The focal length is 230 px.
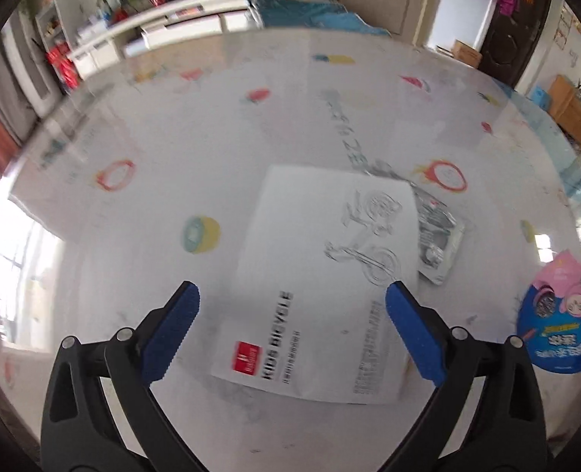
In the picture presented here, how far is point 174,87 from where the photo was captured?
215 mm

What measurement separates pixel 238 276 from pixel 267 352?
45 mm

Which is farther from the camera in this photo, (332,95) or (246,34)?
(246,34)

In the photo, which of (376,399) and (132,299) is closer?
(376,399)

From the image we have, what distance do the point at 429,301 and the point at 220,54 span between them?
1.226ft

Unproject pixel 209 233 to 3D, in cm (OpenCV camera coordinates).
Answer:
(-4.9, -0.1, 13.9)

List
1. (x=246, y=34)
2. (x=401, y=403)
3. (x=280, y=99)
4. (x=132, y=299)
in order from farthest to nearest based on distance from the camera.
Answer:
(x=246, y=34) > (x=280, y=99) > (x=132, y=299) > (x=401, y=403)

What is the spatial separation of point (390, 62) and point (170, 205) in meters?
0.342

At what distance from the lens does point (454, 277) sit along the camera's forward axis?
0.126 m

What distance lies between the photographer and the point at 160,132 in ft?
0.587

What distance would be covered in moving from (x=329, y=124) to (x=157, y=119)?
6.65 inches

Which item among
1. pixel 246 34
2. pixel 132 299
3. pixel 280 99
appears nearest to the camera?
pixel 132 299

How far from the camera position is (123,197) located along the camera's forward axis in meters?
0.150

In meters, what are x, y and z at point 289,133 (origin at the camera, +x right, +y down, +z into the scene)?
(-0.001, -0.081, 0.174)

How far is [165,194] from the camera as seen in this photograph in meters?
0.150

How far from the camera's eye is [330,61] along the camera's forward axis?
0.236m

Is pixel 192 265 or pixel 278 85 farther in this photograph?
pixel 278 85

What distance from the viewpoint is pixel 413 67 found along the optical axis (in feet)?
0.818

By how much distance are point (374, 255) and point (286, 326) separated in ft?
0.214

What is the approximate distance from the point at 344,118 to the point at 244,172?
10.2 centimetres

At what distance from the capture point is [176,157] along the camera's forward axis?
0.165 meters

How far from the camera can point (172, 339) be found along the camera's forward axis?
0.080m

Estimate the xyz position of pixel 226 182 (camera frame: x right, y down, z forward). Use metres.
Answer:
(-0.044, -0.037, 0.154)
